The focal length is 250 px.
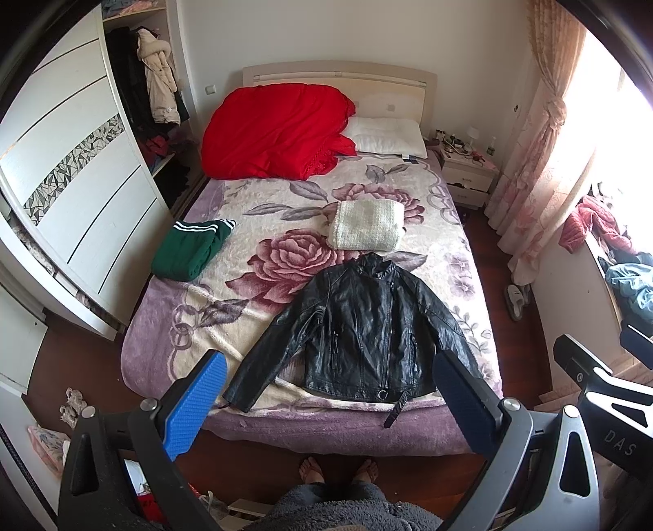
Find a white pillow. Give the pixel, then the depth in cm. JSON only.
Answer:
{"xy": [386, 137], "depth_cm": 148.4}

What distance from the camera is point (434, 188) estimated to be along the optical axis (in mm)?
1302

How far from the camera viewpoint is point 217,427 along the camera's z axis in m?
0.66

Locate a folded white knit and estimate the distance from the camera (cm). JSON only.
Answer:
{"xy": [366, 225], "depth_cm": 97.6}

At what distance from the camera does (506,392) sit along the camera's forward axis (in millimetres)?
1033

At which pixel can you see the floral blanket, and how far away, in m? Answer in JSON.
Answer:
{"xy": [229, 270], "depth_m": 0.942}

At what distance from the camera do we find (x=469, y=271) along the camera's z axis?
962mm

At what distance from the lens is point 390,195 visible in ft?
4.03

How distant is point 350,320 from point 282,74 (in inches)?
70.29

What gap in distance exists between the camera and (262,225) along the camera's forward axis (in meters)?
1.08

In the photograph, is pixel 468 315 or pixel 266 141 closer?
pixel 468 315

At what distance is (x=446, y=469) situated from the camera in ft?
2.81

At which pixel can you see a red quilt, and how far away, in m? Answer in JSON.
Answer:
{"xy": [277, 131], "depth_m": 1.230}

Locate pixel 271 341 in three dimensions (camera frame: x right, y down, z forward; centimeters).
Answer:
(-18.1, 20.1, 75.6)

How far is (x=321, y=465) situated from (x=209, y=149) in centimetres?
182.9

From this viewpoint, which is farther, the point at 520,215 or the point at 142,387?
the point at 520,215

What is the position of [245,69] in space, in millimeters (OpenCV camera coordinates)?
(-646, -1597, 1352)

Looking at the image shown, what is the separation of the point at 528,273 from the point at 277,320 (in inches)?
63.61

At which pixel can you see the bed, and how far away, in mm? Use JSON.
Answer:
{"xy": [286, 421], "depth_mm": 647}

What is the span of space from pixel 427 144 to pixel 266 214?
1346 millimetres

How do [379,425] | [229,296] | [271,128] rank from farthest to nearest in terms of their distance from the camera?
1. [271,128]
2. [229,296]
3. [379,425]

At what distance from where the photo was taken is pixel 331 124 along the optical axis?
1.34 metres
